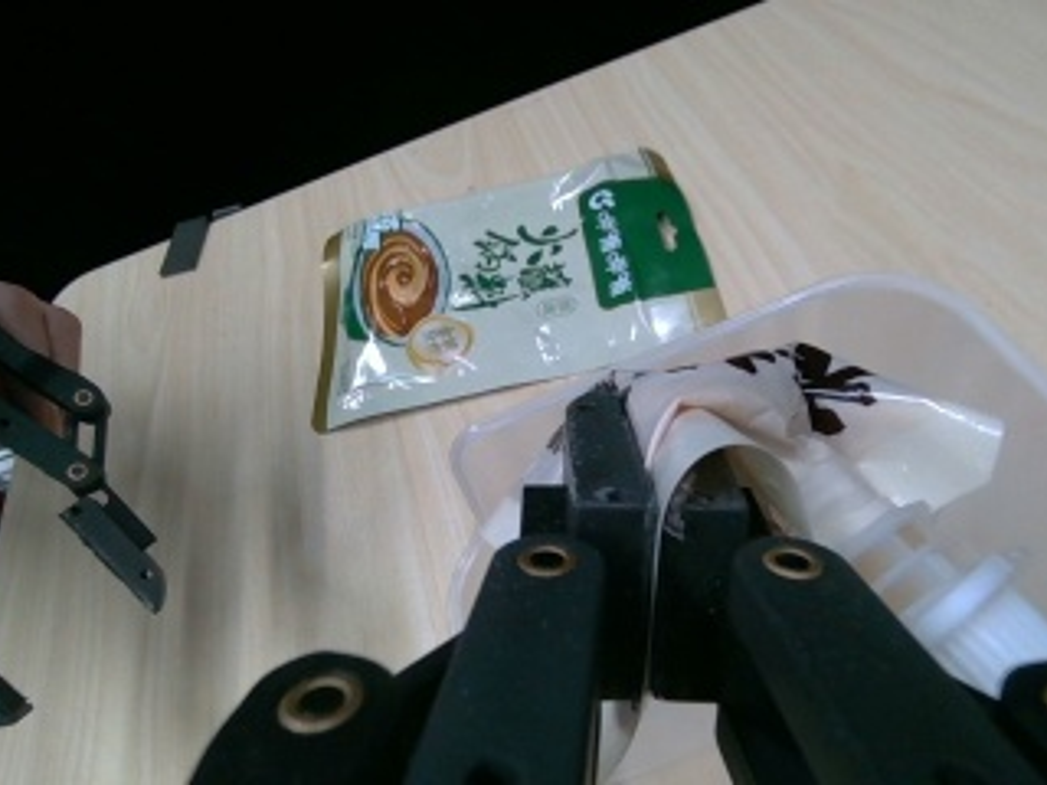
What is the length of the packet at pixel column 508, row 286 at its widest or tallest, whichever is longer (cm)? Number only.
17.6

